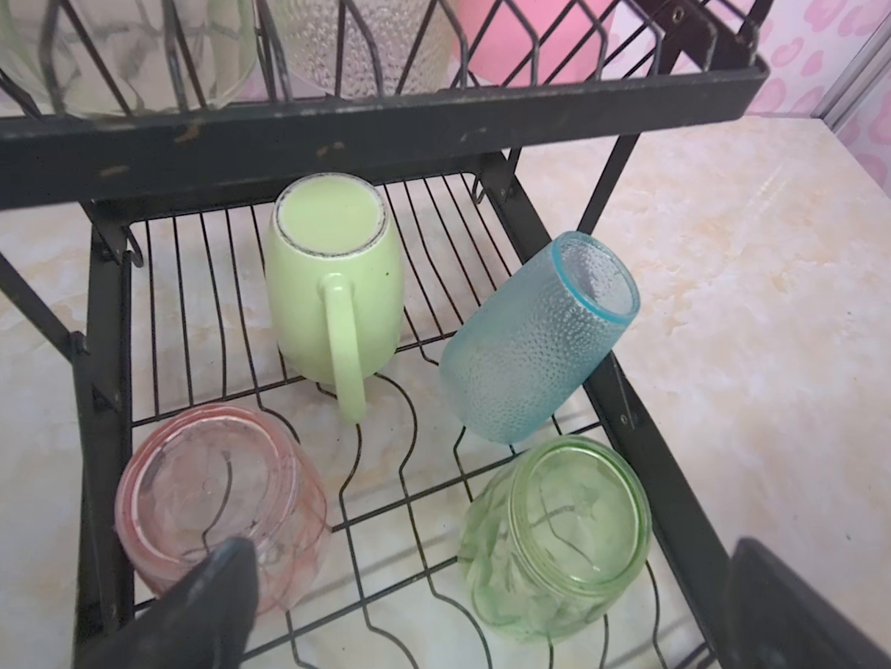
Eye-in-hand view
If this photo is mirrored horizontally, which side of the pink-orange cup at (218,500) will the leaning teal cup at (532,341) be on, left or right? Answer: left
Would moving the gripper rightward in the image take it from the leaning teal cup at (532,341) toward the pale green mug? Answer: no
